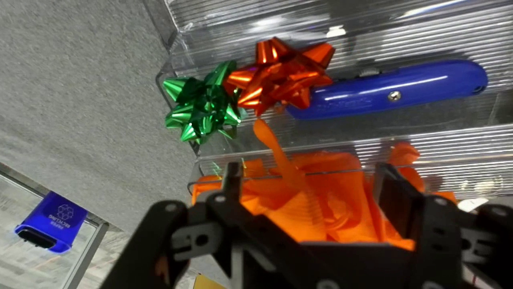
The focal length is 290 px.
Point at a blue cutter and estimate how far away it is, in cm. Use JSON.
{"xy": [388, 90], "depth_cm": 19.8}
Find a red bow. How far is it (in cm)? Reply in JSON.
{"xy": [280, 76], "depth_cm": 19.1}
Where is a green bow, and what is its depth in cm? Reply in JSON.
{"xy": [204, 104], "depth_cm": 20.7}
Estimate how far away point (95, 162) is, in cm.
38.5
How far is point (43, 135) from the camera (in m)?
0.358
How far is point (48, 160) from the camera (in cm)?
39.3
